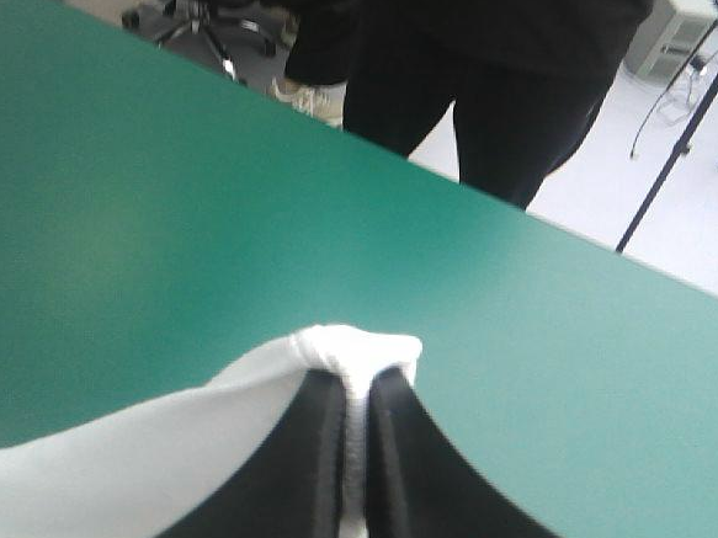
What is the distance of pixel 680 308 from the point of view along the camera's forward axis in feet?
2.23

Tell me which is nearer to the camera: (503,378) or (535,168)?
(503,378)

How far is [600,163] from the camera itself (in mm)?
1914

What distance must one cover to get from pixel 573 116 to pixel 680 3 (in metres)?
1.39

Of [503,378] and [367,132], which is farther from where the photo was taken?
[367,132]

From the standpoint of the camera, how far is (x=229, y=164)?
68.3 cm

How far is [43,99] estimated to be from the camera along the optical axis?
686mm

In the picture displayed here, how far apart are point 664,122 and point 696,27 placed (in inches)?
12.57

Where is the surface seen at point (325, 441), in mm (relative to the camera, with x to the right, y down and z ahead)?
(-5, 24, 88)

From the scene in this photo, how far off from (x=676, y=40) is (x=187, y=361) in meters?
2.00

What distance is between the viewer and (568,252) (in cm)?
70.0

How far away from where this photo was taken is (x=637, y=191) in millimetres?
1872

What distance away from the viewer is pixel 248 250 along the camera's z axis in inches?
24.43

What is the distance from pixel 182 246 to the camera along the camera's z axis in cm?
60.6

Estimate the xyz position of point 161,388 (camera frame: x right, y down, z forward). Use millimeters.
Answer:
(-166, 101, 519)

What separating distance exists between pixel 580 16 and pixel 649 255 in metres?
1.15

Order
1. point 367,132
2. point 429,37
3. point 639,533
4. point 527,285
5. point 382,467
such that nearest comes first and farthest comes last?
point 382,467, point 639,533, point 527,285, point 429,37, point 367,132

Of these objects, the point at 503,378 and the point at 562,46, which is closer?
the point at 503,378

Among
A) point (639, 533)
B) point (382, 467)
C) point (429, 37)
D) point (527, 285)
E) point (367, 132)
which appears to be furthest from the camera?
point (367, 132)

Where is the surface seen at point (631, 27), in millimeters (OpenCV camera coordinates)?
(330, -293, 739)

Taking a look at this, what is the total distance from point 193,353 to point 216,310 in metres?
0.05

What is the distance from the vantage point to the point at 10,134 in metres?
0.65

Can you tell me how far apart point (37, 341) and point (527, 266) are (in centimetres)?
48.9
